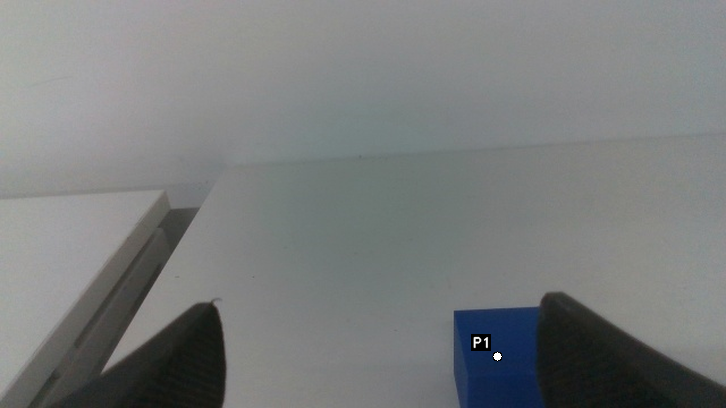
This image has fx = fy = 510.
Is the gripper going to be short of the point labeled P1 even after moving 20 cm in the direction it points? no
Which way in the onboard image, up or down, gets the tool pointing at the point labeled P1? down
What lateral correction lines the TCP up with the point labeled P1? right: 6.8 cm
